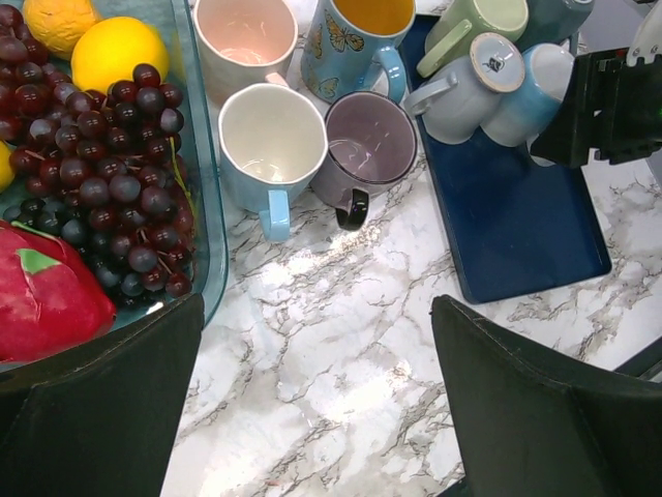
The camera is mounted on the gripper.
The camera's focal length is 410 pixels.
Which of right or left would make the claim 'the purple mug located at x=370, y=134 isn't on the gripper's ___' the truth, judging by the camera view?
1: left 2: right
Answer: 1
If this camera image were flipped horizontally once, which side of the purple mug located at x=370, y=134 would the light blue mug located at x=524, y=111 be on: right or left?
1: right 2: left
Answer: 2
